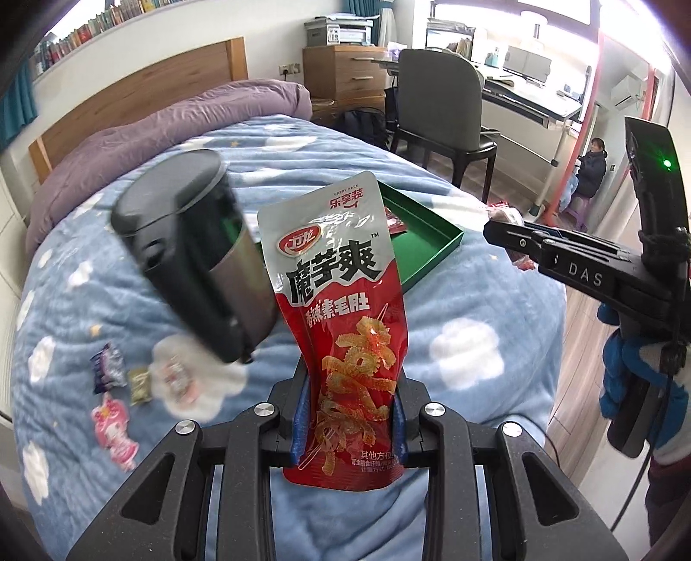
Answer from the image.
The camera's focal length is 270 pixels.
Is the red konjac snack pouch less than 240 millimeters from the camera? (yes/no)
Yes.
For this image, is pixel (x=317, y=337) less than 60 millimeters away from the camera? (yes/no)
No.
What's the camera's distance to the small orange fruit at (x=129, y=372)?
No small orange fruit in view, so I can't say.
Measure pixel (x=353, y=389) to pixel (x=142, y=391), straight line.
349 millimeters or so.
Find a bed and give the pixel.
(x=475, y=302)
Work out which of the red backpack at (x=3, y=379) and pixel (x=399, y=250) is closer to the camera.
This image doesn't seem to have a red backpack in it.
